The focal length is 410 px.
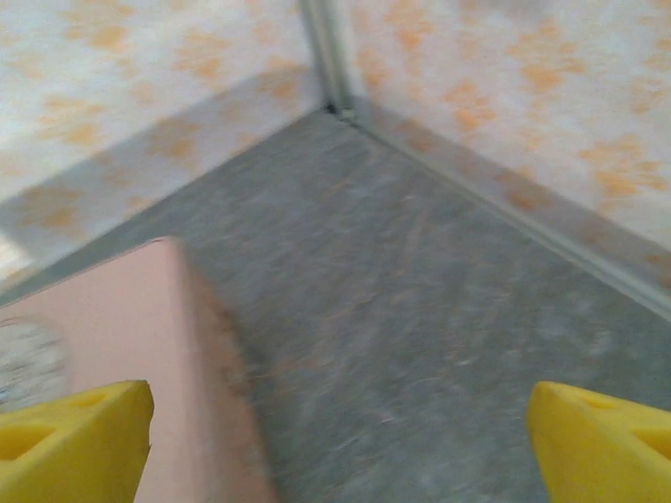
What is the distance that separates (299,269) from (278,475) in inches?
5.95

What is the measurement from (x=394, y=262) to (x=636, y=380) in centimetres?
16.7

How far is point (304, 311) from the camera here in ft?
1.010

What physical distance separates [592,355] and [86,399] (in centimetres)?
26.0

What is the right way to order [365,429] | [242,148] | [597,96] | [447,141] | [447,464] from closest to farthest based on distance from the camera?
[447,464] → [365,429] → [597,96] → [447,141] → [242,148]

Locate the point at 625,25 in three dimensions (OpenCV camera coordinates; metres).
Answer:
(0.164, -0.127, 0.233)

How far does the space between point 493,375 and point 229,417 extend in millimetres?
155

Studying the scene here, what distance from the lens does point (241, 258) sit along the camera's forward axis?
0.359m

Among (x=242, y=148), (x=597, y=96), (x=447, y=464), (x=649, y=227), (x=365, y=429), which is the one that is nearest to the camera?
(x=447, y=464)

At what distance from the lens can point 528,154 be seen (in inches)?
13.70

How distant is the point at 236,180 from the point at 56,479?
15.49 inches

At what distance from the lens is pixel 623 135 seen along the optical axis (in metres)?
0.270

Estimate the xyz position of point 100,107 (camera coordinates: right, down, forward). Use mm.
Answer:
(-234, -138, 397)

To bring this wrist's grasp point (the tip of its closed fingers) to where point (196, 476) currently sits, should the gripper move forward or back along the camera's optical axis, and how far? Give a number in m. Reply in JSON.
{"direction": "forward", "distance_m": 0.069}

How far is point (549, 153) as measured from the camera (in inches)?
12.97

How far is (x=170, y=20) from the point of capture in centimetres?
39.3

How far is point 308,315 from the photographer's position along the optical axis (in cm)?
30.4

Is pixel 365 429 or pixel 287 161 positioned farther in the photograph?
pixel 287 161

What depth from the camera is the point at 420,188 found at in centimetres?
36.6

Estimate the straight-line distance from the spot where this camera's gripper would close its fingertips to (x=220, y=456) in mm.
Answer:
113

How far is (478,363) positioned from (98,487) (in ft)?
0.733

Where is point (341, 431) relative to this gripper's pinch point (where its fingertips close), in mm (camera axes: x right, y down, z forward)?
(1, 75, 152)

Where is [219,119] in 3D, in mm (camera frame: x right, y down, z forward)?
(-138, -148, 471)

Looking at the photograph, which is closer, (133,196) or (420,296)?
(420,296)

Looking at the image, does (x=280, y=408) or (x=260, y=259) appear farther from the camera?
(x=260, y=259)

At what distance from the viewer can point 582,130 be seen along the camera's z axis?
292mm

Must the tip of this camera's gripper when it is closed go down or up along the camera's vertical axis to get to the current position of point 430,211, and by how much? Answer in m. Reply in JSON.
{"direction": "up", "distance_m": 0.066}
